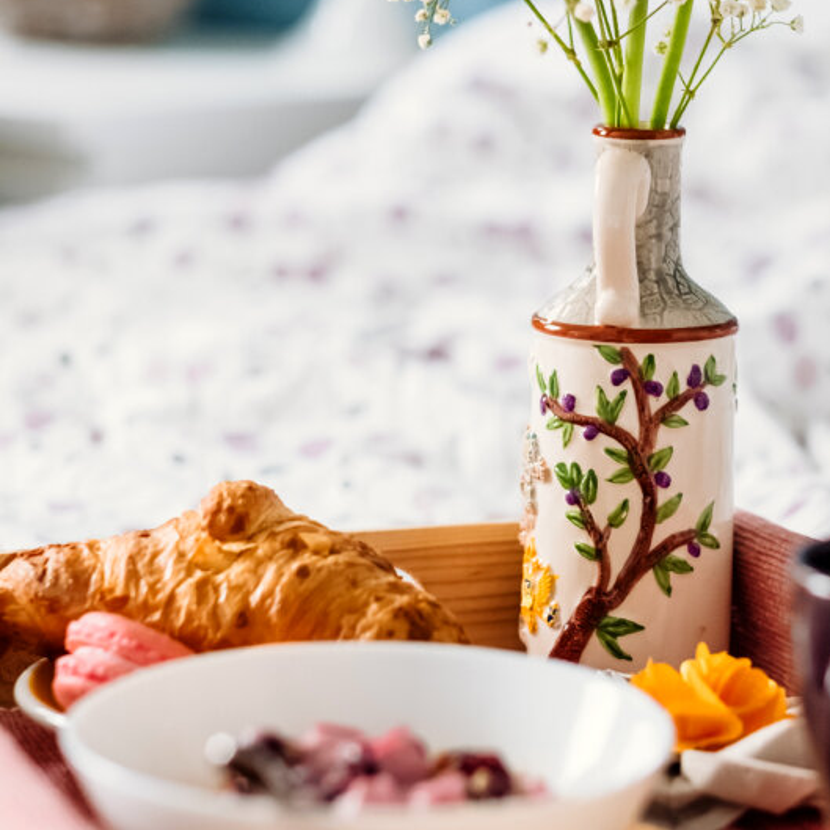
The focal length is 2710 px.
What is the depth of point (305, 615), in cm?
87.8
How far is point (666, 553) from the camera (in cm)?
95.6
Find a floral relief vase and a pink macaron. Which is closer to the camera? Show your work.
Floral relief vase: at (629, 433), depth ≈ 94.7 cm
Pink macaron: at (107, 653), depth ≈ 86.0 cm
Compare the depths: 86.0 < 94.7
Closer to the camera: pink macaron
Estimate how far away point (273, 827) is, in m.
0.690
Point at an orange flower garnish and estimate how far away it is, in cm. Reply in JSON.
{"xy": [713, 697], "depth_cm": 89.7}
